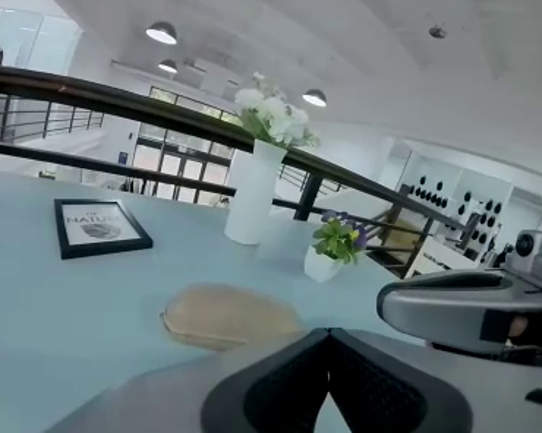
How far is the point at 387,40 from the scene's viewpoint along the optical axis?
9.008 ft

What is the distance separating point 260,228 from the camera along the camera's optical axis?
0.540 meters

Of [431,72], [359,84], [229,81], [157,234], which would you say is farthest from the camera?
[229,81]

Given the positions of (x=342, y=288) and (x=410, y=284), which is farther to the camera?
(x=342, y=288)

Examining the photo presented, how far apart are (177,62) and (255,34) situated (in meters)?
2.098

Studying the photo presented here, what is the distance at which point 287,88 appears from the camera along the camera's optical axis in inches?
199.52

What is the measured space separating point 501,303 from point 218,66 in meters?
6.129

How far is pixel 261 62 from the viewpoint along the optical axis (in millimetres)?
4632

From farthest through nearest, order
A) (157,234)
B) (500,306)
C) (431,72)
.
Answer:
1. (431,72)
2. (157,234)
3. (500,306)

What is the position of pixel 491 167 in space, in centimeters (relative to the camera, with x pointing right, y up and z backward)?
(444.8, 108.0, -308.6)

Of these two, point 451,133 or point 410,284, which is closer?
point 410,284

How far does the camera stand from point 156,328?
0.798 ft

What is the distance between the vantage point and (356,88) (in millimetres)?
4160

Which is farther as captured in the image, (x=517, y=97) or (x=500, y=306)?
(x=517, y=97)

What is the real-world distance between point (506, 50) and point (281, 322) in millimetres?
4124

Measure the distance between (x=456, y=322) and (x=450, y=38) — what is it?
13.278 feet

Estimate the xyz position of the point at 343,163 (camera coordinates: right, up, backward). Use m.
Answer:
(1.665, 1.279, -4.921)

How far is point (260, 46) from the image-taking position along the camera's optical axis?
4145 mm

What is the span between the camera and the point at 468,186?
3650mm

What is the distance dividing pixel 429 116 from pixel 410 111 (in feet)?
1.276

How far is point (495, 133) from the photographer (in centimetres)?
242.1

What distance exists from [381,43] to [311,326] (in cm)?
438.5

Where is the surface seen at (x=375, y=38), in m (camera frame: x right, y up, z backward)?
(1.575, 3.035, -2.838)
